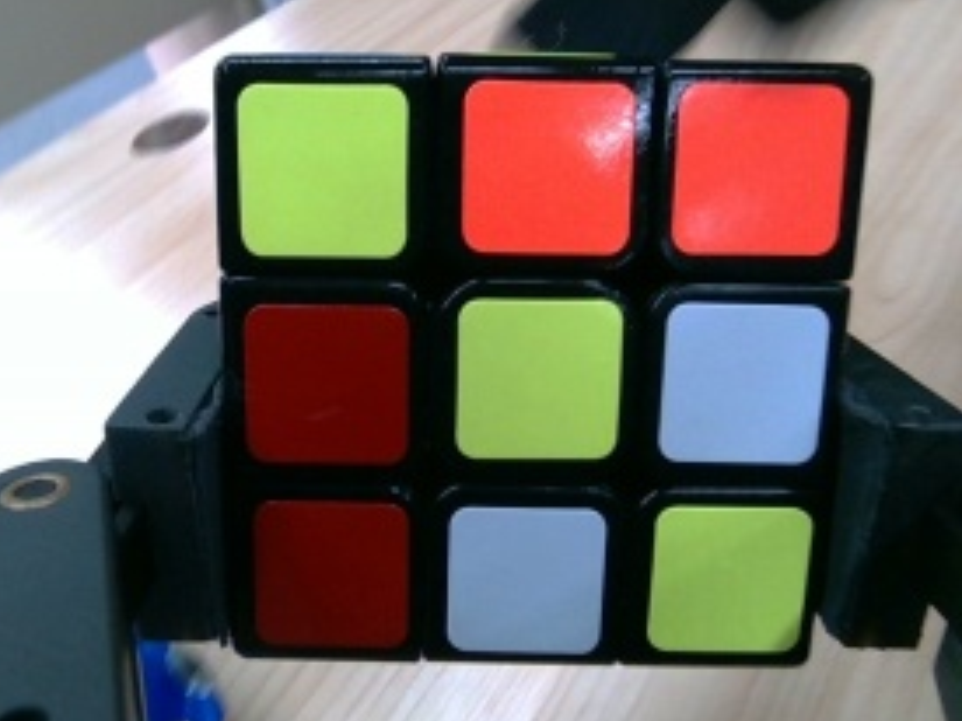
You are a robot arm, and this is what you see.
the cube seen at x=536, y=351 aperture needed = 1.7 cm
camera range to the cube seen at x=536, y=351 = 7.7 cm
